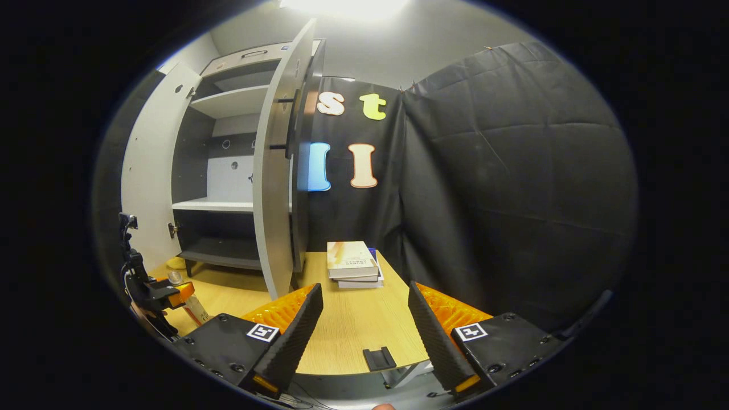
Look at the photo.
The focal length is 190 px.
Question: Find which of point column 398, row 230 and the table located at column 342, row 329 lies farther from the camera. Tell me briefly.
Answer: Farther: point column 398, row 230

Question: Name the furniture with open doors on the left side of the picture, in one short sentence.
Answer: It is a tall cabinet with shelves.

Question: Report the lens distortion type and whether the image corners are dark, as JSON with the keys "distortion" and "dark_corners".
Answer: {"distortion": "fisheye", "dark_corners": true}

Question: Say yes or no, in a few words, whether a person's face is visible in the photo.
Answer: No, no face is visible.

